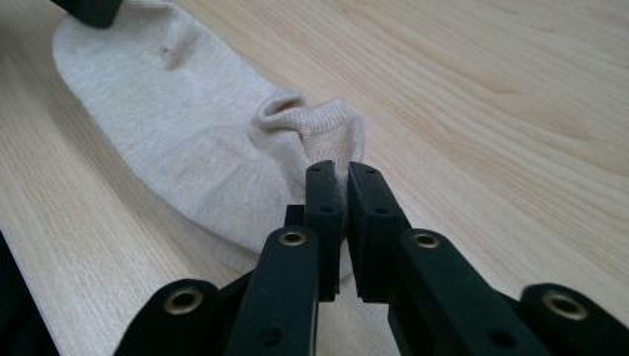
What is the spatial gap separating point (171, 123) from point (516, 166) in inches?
6.90

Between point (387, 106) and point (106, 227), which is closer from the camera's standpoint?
point (106, 227)

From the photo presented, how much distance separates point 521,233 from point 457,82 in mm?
107

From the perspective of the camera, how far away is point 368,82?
205 millimetres

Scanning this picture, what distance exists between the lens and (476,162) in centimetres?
17.4

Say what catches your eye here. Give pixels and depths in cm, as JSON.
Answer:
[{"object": "sock", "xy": [171, 126], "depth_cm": 13.5}]

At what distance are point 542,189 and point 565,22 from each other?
0.617 ft

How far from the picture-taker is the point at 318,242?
67 millimetres

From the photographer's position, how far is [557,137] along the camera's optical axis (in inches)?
7.43

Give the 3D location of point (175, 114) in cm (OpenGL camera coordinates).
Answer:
(-6.1, 2.8, -14.1)

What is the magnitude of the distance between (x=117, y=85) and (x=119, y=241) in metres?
0.071

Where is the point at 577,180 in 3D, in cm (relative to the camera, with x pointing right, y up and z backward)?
(14.1, -0.1, -17.1)

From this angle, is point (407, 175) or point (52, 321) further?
point (407, 175)

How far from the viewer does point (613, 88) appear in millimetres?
218

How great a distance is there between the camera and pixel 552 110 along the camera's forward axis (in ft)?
0.662

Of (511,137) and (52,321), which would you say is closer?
(52,321)

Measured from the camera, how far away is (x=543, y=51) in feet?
0.783

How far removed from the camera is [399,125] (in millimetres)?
185
